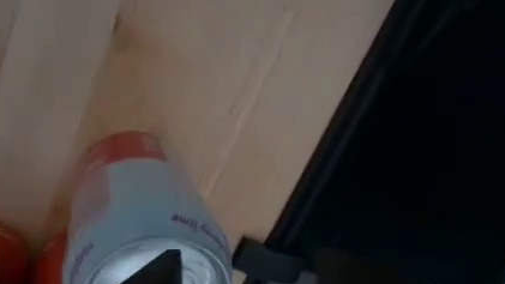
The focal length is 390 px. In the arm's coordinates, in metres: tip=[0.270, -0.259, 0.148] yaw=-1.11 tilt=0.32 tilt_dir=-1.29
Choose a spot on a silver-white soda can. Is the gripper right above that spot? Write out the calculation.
Silver-white soda can: pixel (137, 251)
Where the gripper would land: (198, 205)
Error right in the image: about -0.027 m
Error up in the image: about -0.005 m
Image right, in the arm's axes = (cos(yaw), sin(yaw)) = (cos(-1.11), sin(-1.11)) = (0.445, -0.896)
Image up, in the arm's axes = (-sin(yaw), cos(yaw)) = (0.896, 0.445)
Move = error right * image right + error up * image up = -0.027 * (0.445, -0.896) + (-0.005) * (0.896, 0.445) = (-0.016, 0.022) m
Goal = tip + move = (0.270, -0.259) + (-0.016, 0.022) = (0.254, -0.237) m
Length of the move = sqrt((-0.016)^2 + 0.022^2) = 0.027 m
Lined up (within 0.02 m)? 0.027 >= 0.02, so no
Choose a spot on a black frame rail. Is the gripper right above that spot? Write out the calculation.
Black frame rail: pixel (307, 192)
Where the gripper would land: (198, 205)
Error right in the image: about 0.111 m
Error up in the image: about -0.045 m, after correcting for the viewing angle (in raw pixels, the point is above the landing spot)
Image right, in the arm's axes = (cos(yaw), sin(yaw)) = (cos(-1.11), sin(-1.11)) = (0.445, -0.896)
Image up, in the arm's axes = (-sin(yaw), cos(yaw)) = (0.896, 0.445)
Move = error right * image right + error up * image up = 0.111 * (0.445, -0.896) + (-0.045) * (0.896, 0.445) = (0.009, -0.119) m
Goal = tip + move = (0.270, -0.259) + (0.009, -0.119) = (0.279, -0.378) m
Length of the move = sqrt(0.009^2 + (-0.119)^2) = 0.119 m
Lined up (within 0.02 m)? 0.119 >= 0.02, so no
